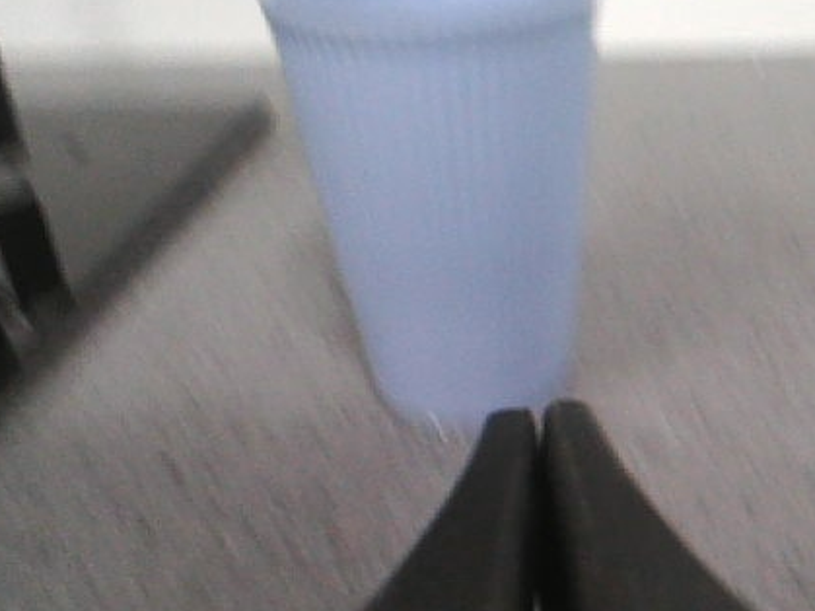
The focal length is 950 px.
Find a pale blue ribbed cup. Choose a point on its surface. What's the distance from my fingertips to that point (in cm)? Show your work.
Where the fingertips would meet: pixel (547, 478), depth ≈ 11.7 cm
Pale blue ribbed cup: pixel (438, 59), depth ≈ 19.9 cm
Forward = object depth − fingertip depth = 19.9 − 11.7 = 8.2 cm
Right of the fingertips ≈ -2.2 cm
Down from the fingertips ≈ -6.5 cm
Distance = √(forward² + right² + down²) = √(8.2² + (-2.2)² + (-6.5)²) = 10.7 cm
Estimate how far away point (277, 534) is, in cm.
21.9
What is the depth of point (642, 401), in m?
0.260
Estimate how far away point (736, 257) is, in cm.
33.4
